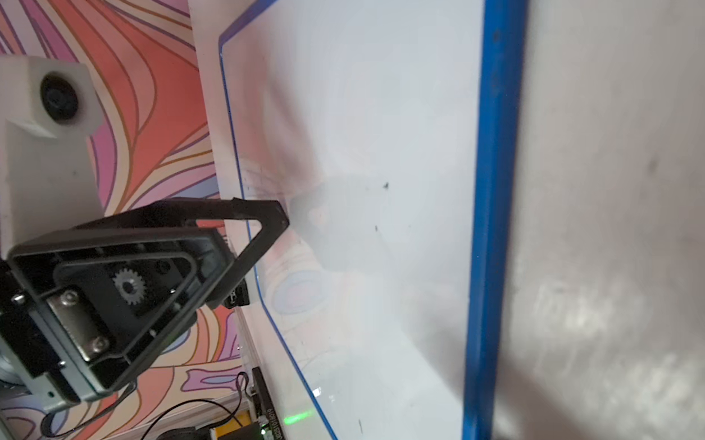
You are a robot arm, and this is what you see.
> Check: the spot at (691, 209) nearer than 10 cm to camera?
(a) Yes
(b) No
a
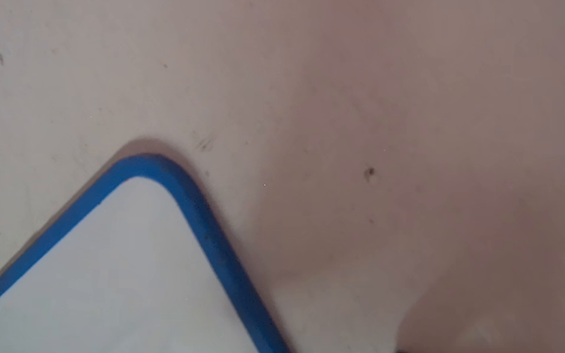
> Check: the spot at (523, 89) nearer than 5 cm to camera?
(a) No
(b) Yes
a
